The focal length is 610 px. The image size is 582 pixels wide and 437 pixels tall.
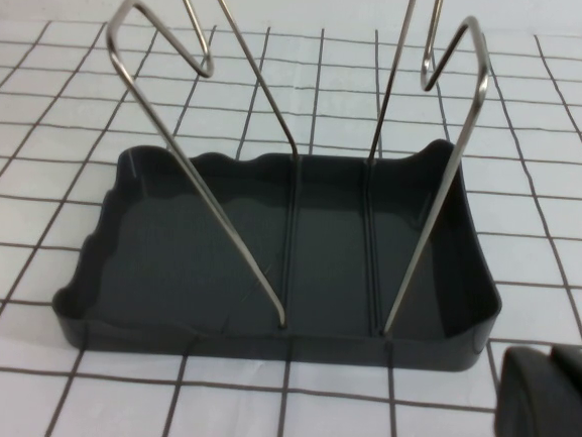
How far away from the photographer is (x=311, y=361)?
11.86 inches

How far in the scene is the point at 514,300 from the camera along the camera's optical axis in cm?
34.3

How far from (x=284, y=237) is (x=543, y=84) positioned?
0.30 metres

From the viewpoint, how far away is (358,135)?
17.97 inches

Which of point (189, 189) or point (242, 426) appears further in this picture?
point (189, 189)

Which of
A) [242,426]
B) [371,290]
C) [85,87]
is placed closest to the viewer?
[242,426]

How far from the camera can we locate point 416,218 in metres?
0.39

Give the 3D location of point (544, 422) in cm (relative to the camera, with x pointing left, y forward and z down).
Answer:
(-3.6, 8.7, 2.9)

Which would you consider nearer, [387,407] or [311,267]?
[387,407]

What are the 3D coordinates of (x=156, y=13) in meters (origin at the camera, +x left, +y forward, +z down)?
(0.122, 0.566, -0.186)

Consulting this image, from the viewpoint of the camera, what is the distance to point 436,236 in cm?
36.9

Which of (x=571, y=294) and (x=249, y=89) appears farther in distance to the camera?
(x=249, y=89)

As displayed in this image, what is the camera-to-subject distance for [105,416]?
27.9 cm

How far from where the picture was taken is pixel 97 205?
383mm

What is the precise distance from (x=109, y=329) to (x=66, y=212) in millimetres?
118

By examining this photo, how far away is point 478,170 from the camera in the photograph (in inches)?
17.03

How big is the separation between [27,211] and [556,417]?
352mm

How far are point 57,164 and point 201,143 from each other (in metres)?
0.10

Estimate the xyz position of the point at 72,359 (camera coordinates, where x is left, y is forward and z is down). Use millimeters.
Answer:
(106, 300, 69)

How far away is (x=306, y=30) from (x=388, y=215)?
251mm

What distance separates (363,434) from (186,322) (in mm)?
106

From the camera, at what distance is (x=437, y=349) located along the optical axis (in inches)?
11.27

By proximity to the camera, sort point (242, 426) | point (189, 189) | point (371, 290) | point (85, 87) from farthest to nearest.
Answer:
point (85, 87)
point (189, 189)
point (371, 290)
point (242, 426)
